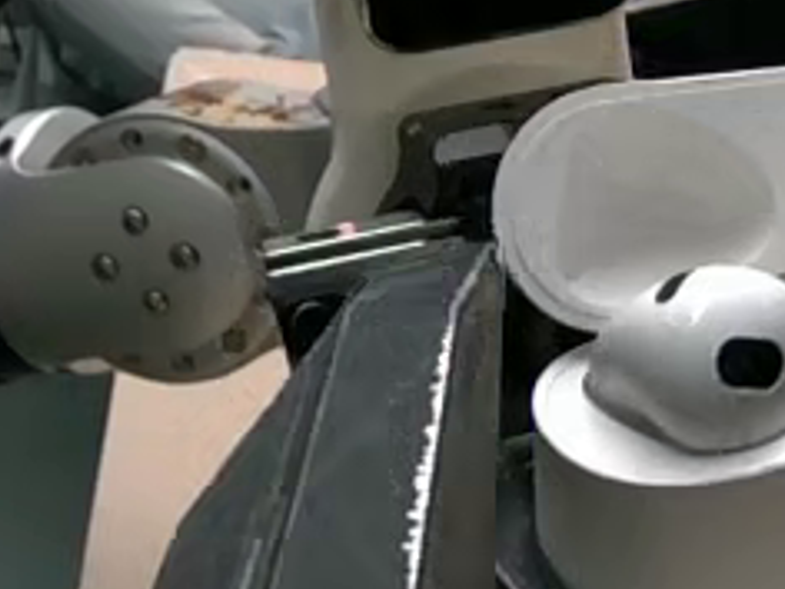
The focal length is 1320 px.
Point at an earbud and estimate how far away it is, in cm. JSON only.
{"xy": [703, 367], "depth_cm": 10.5}
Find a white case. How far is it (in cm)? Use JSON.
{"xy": [636, 517], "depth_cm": 10.9}
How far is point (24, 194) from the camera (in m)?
0.252
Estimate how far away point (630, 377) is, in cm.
11.1
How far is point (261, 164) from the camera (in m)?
0.251
